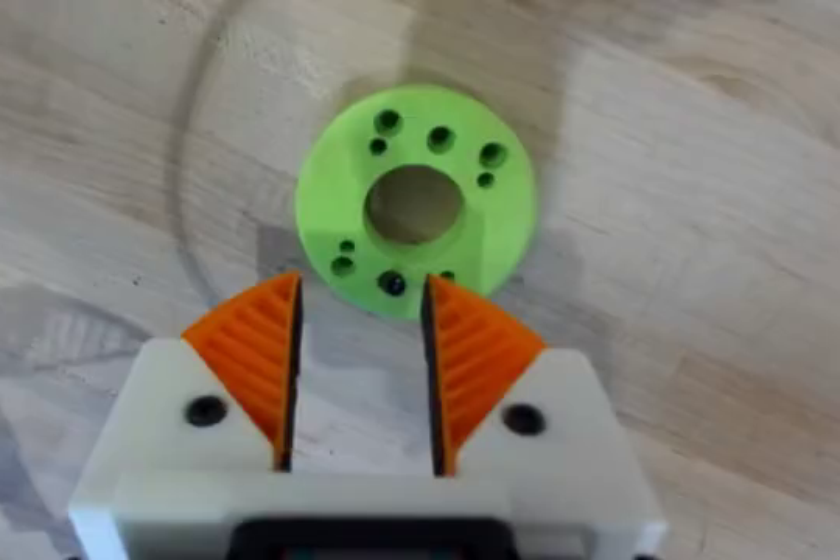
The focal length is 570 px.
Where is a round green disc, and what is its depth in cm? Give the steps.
Position in the image: (385, 134)
Endpoints: (299, 234), (530, 164)
Size in the image = sqrt((530 - 299)**2 + (234 - 164)**2) = 241 px
Physical size ~ 8.7 cm
Distance = focal length * physical size / size in the image = 570 * 8.7 / 241 = 20.6 cm
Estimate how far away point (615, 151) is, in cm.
21.4
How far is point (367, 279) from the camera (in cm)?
22.1
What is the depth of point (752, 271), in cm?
22.8
